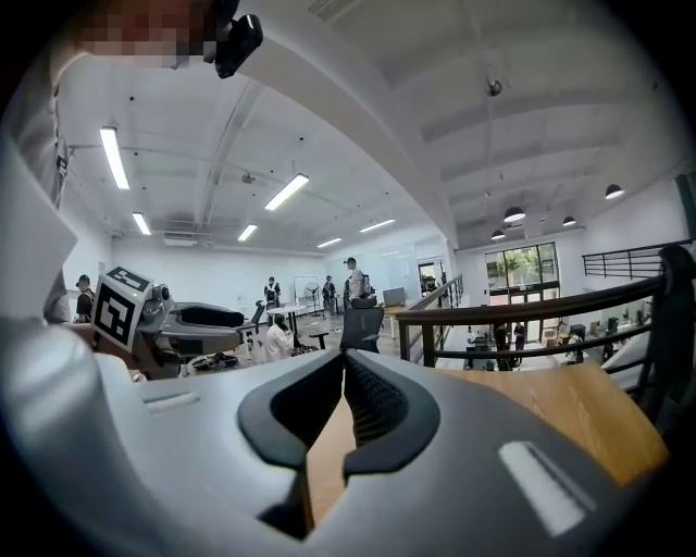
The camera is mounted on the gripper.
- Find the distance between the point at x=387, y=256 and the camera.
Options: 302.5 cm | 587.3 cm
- 587.3 cm
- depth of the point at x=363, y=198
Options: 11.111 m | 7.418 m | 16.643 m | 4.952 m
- 4.952 m
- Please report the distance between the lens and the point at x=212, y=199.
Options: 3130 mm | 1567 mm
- 3130 mm
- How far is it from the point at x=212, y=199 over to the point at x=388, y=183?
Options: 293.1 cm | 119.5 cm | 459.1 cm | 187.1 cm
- 459.1 cm
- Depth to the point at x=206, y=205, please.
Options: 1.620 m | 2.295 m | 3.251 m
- 3.251 m
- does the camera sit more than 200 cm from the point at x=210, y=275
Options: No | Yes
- Yes
